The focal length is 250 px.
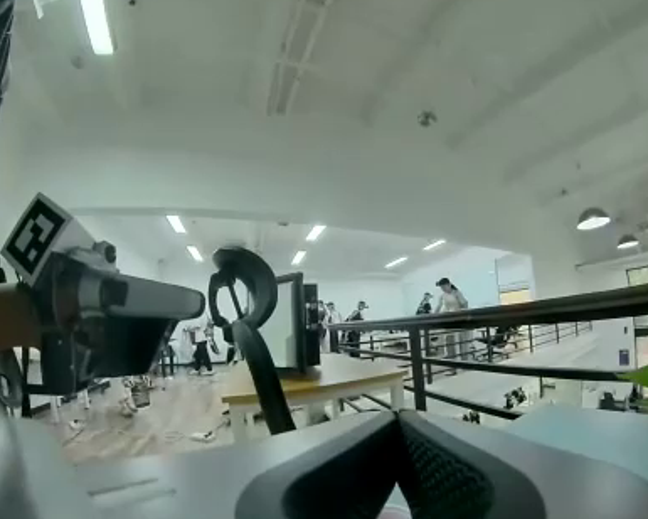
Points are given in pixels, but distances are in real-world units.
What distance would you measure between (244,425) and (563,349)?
5.843m

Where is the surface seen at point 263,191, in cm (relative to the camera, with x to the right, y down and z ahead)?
(-67.6, -74.5, 289.4)

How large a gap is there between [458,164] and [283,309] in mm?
3848

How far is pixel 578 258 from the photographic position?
462.9 cm

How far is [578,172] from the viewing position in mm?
3106

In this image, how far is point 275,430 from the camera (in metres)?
0.340

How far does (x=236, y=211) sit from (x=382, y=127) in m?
2.217

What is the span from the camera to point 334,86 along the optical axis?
9.080 feet

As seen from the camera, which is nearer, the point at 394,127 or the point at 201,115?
the point at 201,115

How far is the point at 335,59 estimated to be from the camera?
2440 millimetres

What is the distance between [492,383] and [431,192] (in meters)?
2.957

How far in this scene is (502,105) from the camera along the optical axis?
260.6cm

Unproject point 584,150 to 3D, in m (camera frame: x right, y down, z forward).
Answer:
(4.051, -2.004, 2.659)

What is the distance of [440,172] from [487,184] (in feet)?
3.603

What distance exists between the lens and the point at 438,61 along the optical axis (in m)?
2.283

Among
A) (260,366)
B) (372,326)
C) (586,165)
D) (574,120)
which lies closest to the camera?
(260,366)

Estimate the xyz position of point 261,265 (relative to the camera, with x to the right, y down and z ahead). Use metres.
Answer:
(-0.116, 0.010, 0.489)

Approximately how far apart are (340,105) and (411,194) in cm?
150.0

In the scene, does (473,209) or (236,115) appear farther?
(473,209)

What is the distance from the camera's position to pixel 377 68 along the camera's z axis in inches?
98.50

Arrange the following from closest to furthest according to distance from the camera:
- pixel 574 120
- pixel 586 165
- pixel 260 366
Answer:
pixel 260 366, pixel 574 120, pixel 586 165

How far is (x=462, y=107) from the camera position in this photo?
2824mm

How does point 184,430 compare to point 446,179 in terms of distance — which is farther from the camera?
point 446,179
